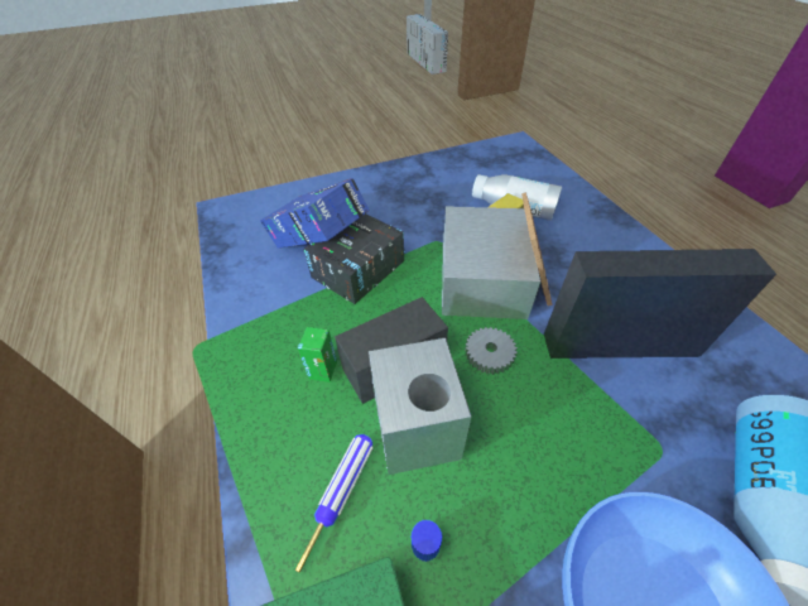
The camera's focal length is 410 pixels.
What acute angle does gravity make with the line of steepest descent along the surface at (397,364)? 90 deg.
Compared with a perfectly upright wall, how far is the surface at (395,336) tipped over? 90 deg.
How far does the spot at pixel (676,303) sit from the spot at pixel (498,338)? 15 centimeters.
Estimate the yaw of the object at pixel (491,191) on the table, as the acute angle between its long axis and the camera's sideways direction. 24 deg.
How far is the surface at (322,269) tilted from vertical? 0 deg.
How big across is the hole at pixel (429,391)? 3 centimeters.
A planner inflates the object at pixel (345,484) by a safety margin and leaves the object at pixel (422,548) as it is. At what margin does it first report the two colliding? 5 centimeters.
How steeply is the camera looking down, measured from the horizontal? 48 deg.
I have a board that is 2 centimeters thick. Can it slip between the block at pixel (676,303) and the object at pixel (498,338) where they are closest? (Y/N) Y.
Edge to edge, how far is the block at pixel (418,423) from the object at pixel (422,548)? 4 centimeters.
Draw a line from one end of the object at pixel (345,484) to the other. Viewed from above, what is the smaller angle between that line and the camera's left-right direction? 67 deg.
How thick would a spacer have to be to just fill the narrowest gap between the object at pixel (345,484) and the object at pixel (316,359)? 6 centimeters.
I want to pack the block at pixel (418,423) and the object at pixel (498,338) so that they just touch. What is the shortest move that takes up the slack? 4 centimeters.
